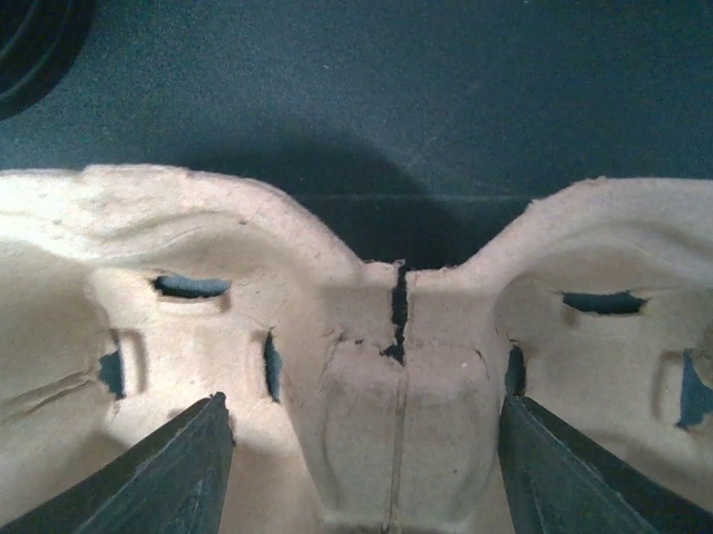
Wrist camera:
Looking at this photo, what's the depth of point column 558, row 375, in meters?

0.120 m.

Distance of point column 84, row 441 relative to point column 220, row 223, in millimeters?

86 mm.

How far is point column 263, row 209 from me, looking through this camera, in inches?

3.1 in.

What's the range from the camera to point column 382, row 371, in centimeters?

8.2 cm.

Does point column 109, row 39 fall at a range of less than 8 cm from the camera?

No.

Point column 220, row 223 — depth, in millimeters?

81 mm.

